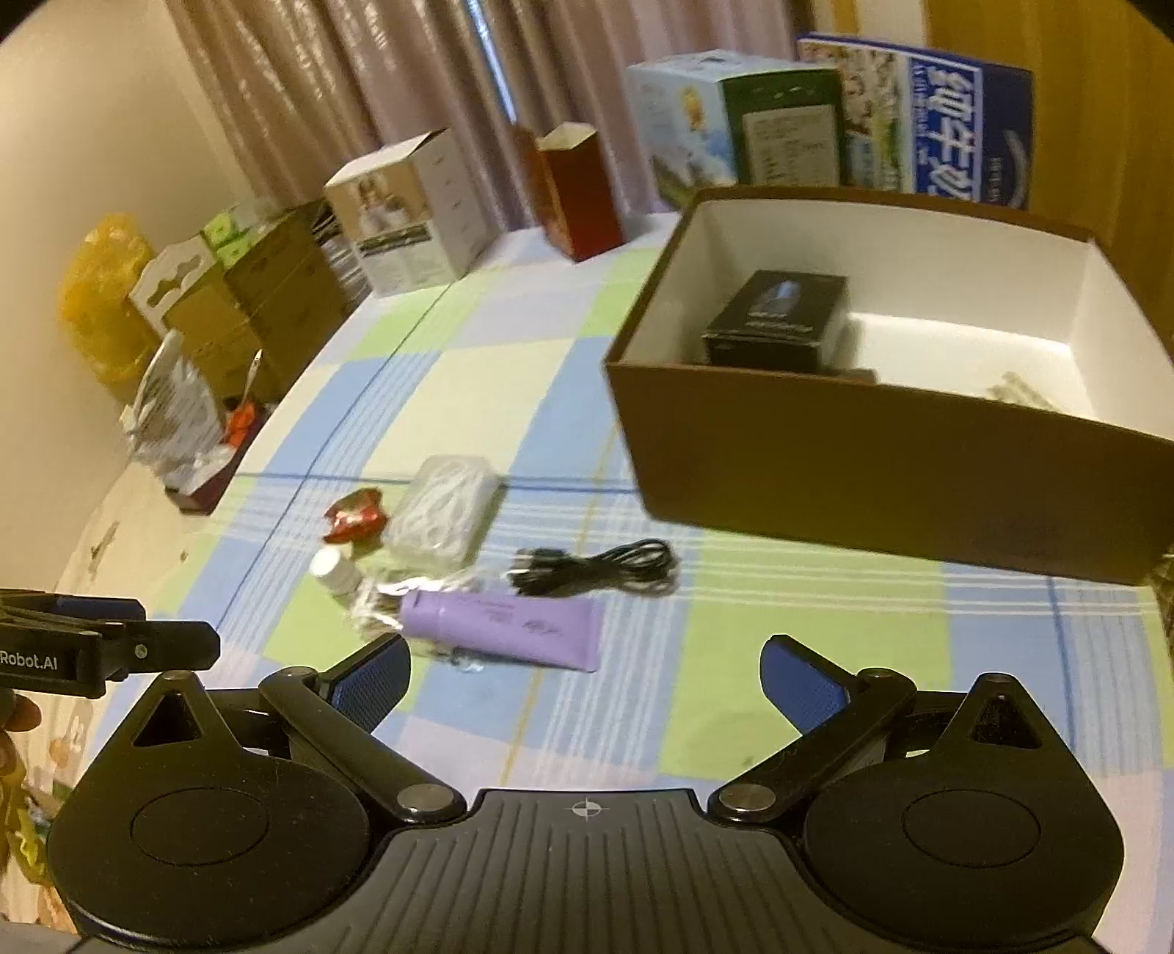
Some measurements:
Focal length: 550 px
1. The black box @ (784, 323) is the destination. Which way should the brown box @ (968, 299) be pushed: left or right?
Left
2. Taking the black box @ (784, 323) as the reference point, is the purple tube to the right or to the left in the picture?
Left
3. Given a 0.6 in finger opening, is the purple tube too wide? (yes/no)
Yes
